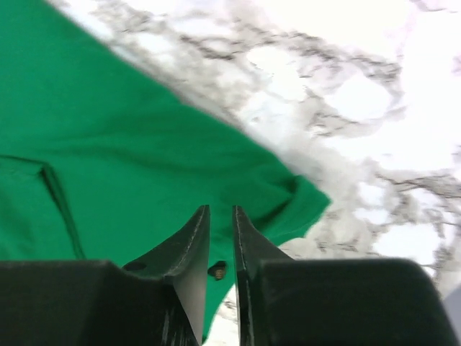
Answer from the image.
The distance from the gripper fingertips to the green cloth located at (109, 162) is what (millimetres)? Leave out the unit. 77
